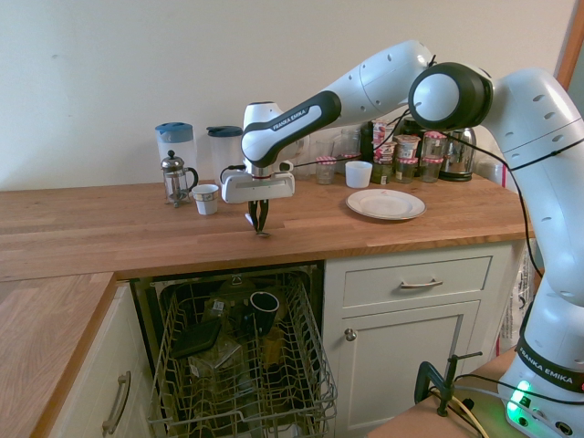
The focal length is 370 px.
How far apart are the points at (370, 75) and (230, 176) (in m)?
0.430
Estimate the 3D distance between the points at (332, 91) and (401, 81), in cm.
12.9
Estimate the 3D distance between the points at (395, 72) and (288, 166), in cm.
40.1
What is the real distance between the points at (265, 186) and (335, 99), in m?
0.357
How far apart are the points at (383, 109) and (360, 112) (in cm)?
4.3
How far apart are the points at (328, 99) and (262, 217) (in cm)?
42.8
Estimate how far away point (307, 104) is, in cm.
71.5
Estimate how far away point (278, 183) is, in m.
1.002
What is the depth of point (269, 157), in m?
0.793
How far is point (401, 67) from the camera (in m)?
0.634
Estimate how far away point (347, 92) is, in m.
0.694
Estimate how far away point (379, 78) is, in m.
0.658
